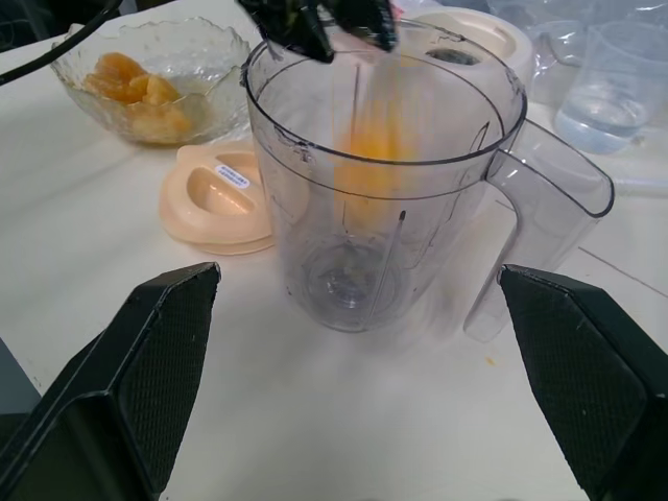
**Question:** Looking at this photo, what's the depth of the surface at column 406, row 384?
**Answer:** around 0.271 meters

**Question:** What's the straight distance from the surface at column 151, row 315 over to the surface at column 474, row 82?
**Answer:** around 0.199 meters

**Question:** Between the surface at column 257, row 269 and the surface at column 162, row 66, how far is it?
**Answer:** around 0.290 meters

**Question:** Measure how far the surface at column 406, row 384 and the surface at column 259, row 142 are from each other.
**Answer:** around 0.182 meters

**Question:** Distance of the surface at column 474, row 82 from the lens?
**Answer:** around 0.208 meters

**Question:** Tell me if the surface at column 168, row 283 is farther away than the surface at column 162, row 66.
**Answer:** nope

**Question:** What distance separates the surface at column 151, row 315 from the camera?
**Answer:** around 0.067 meters

